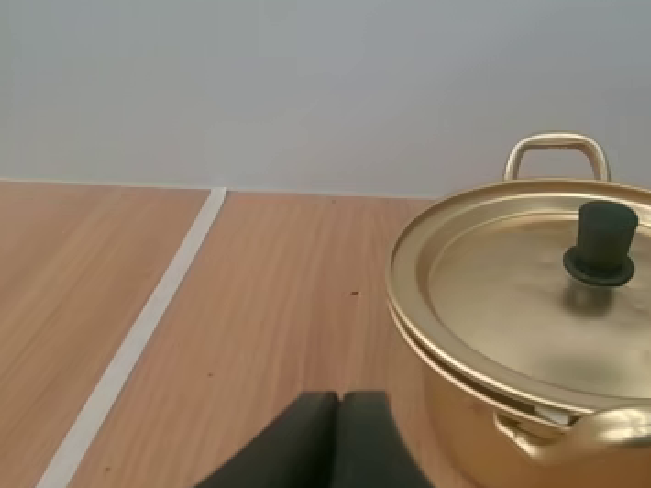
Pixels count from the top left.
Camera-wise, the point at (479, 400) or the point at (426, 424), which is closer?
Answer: point at (479, 400)
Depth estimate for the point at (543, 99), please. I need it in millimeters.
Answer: 442
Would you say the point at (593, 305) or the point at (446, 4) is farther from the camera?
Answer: point at (446, 4)
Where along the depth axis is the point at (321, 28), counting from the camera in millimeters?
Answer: 443
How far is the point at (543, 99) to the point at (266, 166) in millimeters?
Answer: 190
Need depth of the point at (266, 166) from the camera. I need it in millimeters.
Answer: 498
